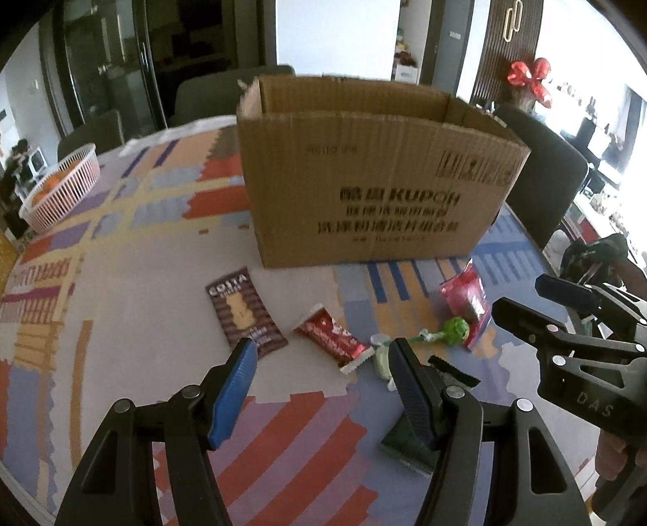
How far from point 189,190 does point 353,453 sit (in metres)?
0.39

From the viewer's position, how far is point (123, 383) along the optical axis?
0.541 feet

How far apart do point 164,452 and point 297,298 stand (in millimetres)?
188

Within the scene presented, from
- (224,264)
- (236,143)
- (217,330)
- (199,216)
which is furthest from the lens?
(236,143)

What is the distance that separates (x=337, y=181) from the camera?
0.561 ft

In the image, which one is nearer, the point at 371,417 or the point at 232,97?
the point at 371,417

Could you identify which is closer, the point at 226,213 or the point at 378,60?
the point at 226,213

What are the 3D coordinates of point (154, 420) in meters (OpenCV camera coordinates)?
(-0.055, 0.050, 0.057)

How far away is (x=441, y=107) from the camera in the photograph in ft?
0.82

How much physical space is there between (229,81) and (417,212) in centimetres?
70.6

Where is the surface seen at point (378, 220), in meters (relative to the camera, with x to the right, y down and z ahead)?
(0.046, -0.036, 0.206)

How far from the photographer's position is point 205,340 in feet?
0.66

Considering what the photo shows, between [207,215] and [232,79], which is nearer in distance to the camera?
[207,215]

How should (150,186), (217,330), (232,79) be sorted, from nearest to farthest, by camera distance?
(217,330) < (150,186) < (232,79)

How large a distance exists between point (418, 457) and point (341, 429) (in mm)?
66

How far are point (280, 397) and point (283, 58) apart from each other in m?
1.39

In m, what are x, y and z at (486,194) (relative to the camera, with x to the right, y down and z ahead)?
(0.143, -0.063, 0.187)

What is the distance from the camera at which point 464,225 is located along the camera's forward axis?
8.65 inches

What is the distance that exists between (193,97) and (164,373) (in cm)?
74.8

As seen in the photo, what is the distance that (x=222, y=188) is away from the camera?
0.34m

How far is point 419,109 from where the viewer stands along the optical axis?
25.4 centimetres

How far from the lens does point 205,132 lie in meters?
0.48

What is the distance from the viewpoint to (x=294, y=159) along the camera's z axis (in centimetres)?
15.5
